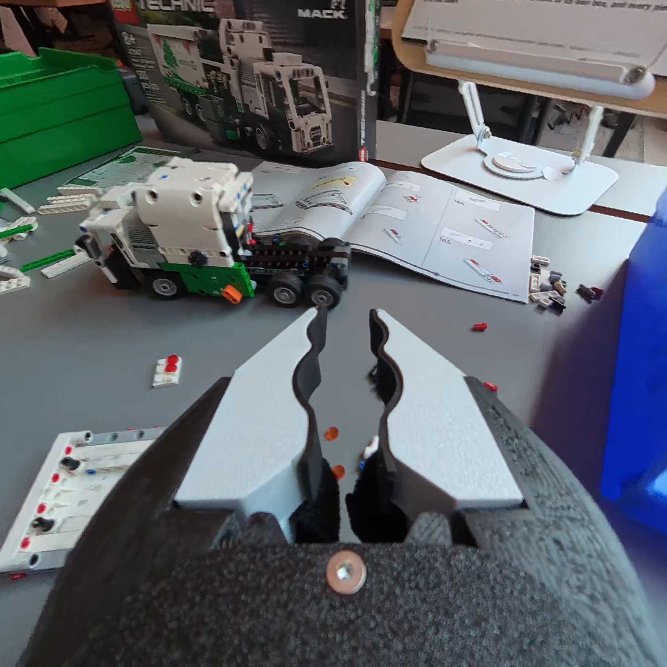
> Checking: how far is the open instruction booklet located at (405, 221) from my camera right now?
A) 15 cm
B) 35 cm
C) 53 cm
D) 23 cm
B
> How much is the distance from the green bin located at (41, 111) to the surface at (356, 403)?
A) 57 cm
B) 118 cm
A
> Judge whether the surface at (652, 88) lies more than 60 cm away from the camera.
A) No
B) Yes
A
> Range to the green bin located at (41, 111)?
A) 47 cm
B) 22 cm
A
